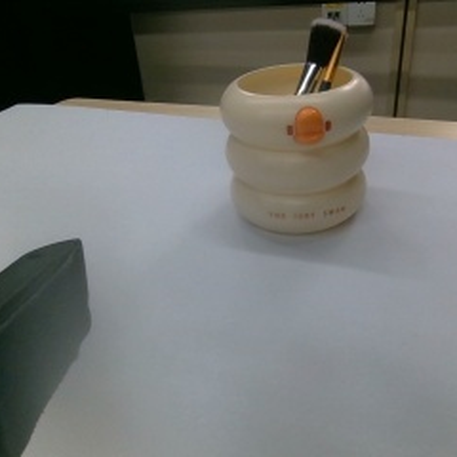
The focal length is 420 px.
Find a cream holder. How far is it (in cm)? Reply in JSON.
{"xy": [296, 147], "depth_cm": 25.4}
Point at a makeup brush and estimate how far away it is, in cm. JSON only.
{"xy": [326, 31], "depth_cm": 28.5}
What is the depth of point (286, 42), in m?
1.485
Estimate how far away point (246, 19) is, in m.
1.495
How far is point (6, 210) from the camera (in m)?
0.374
